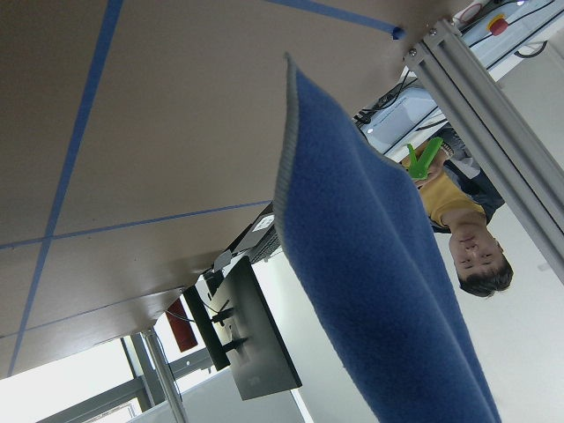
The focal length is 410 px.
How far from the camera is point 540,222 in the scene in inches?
17.69

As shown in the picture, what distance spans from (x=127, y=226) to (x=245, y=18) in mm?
373

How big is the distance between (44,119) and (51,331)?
0.717 m

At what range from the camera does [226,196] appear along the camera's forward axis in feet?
2.235

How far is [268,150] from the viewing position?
23.74 inches

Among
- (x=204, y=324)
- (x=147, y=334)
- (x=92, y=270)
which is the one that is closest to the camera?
(x=92, y=270)

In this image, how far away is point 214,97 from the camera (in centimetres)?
43.2

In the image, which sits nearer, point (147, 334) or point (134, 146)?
point (134, 146)

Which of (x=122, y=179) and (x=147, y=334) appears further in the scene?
(x=147, y=334)

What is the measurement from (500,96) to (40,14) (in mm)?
447

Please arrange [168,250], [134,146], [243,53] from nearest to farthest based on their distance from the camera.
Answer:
[243,53] → [134,146] → [168,250]

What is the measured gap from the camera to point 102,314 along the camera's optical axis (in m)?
0.963

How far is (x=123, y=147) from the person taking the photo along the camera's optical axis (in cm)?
43.8

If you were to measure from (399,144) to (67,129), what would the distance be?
2.896 ft

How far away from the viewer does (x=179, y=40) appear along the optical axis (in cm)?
34.4

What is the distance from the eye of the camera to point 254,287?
0.957 meters

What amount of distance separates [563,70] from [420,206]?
2.262m

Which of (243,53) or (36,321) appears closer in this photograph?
(243,53)

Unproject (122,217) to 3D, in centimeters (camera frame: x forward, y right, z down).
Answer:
(57.9, -22.5, 0.5)

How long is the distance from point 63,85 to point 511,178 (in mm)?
461

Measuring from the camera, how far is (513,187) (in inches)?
18.36

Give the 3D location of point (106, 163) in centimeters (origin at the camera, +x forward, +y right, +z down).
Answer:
(44.8, -19.3, -5.5)

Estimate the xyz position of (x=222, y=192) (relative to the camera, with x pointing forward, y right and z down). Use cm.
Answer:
(65.9, -9.6, -3.4)
